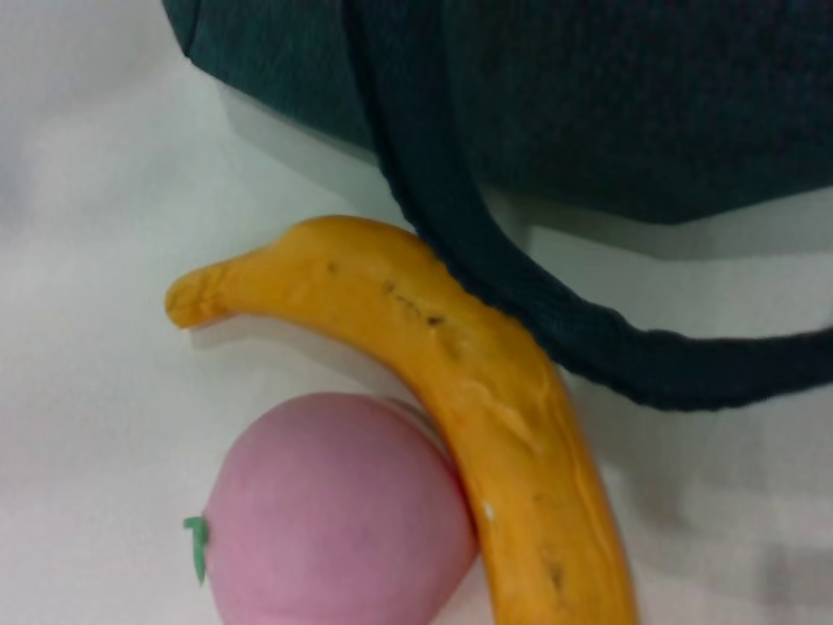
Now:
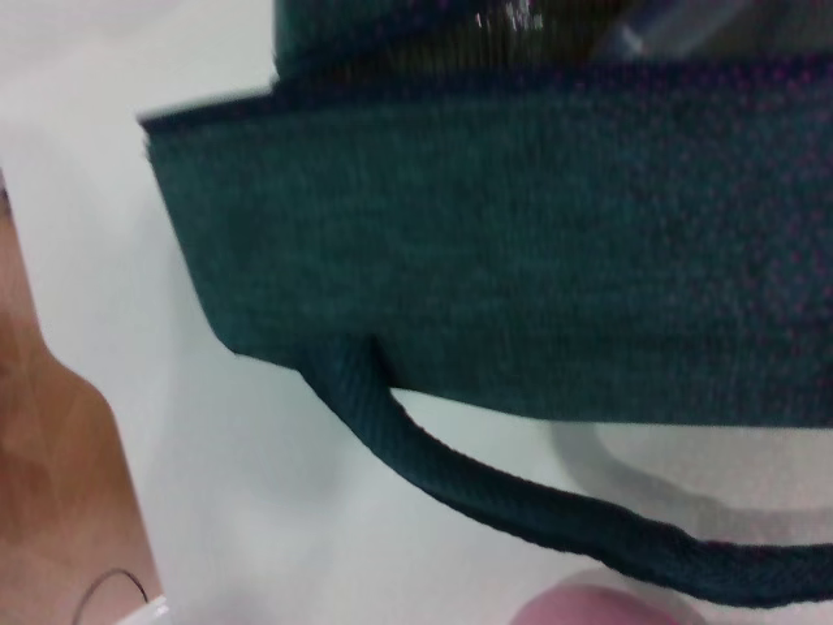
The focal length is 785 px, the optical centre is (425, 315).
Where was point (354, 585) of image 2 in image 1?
[69, 347]
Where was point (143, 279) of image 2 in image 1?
out of view
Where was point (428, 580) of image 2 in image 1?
[168, 360]
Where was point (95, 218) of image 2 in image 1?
out of view
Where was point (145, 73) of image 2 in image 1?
out of view
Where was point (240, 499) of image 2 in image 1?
out of view
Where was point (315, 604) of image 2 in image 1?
[10, 360]
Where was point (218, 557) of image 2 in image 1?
out of view
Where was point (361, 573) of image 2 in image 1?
[82, 335]
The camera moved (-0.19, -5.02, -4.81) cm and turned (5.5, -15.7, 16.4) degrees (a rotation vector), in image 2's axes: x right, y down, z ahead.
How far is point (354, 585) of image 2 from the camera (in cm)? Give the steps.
Same point in image 1: (69, 347)
Lens distortion: small
Without the rotation = (69, 347) rotated by (-5.5, 15.7, -16.4) degrees = (331, 481)
Disparity in y = 481 − 585 = -104 px
Pixels from centre = 481 − 315 = 166 px
Depth = (focal length × move down − pixels from centre × move ahead) ÷ disparity = (785 × (-5.02) − 166 × (-4.81)) ÷ (-104) = (-3940.7 − (-798.46)) ÷ (-104) = -3142.24 ÷ (-104) = 30.2 cm
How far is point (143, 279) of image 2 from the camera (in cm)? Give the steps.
Same point in image 1: out of view, so can't triangulate
Estimated depth ≈ 37.6 cm
